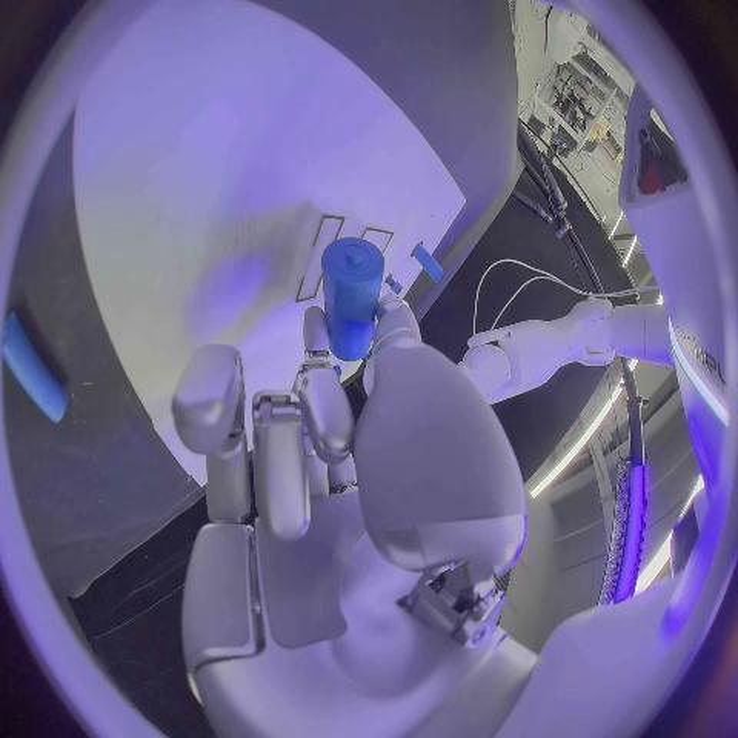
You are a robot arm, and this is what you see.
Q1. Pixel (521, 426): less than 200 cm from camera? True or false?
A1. True.

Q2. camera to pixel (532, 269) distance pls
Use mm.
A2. Roughly 525 mm.

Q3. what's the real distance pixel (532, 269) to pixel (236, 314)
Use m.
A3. Roughly 0.806 m.

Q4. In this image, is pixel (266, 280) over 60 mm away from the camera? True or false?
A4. True.

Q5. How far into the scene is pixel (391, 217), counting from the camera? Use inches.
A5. Roughly 6.6 in.

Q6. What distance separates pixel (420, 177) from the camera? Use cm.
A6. Roughly 15.5 cm.

